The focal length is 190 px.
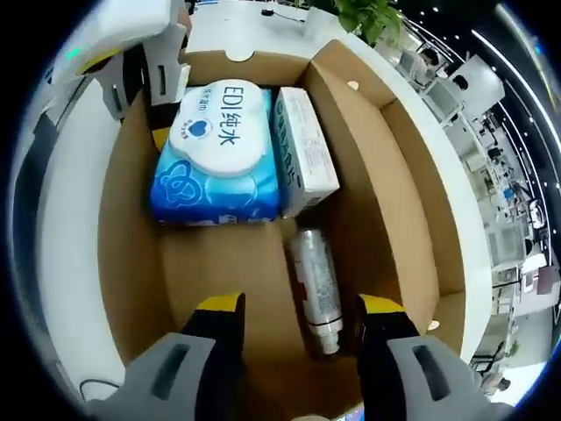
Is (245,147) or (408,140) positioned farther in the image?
(408,140)

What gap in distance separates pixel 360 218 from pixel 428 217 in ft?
0.480

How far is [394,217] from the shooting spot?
0.113m

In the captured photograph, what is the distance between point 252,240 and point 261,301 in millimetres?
54

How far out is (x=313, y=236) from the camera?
0.148 m

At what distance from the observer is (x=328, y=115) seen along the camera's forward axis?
0.137 meters

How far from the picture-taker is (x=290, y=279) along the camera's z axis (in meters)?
0.160

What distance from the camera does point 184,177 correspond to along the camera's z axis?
107 millimetres

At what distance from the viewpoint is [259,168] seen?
125 mm

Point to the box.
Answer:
(131, 219)

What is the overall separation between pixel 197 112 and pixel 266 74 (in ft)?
0.295

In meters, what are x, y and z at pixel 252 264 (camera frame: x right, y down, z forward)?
(-0.034, 0.044, 0.154)

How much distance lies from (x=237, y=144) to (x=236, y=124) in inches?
0.76

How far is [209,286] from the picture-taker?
135 mm

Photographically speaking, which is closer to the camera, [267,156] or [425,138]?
[267,156]

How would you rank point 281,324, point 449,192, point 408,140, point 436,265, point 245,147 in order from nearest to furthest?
1. point 245,147
2. point 281,324
3. point 436,265
4. point 408,140
5. point 449,192

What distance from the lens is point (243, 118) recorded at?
126 mm

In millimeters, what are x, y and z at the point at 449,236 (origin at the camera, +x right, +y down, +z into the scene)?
(193, 28, 167)
